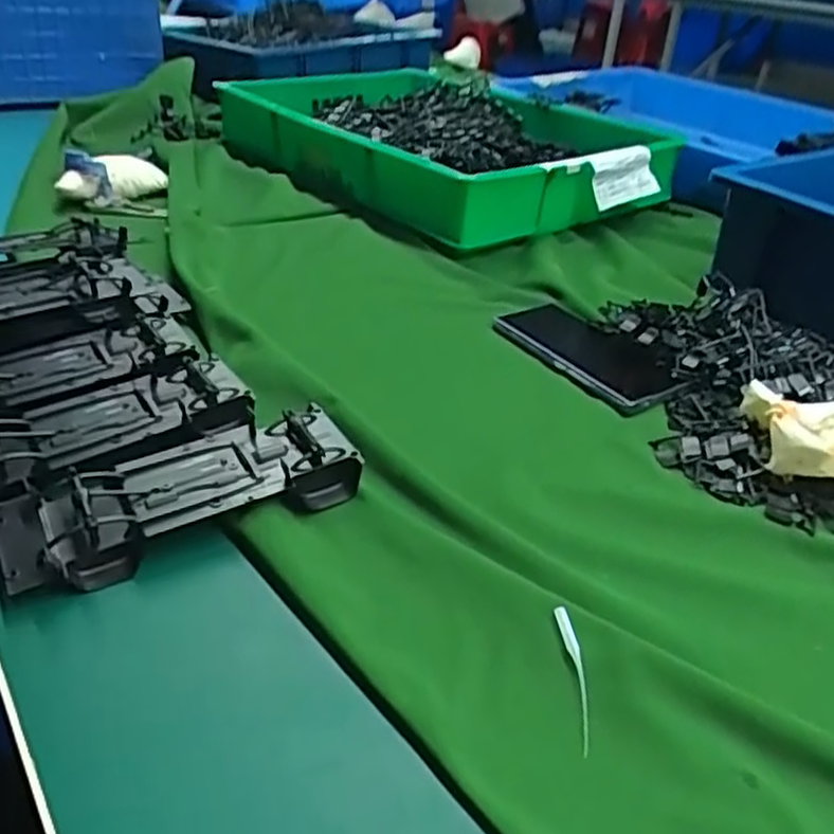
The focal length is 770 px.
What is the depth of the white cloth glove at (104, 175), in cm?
86.9
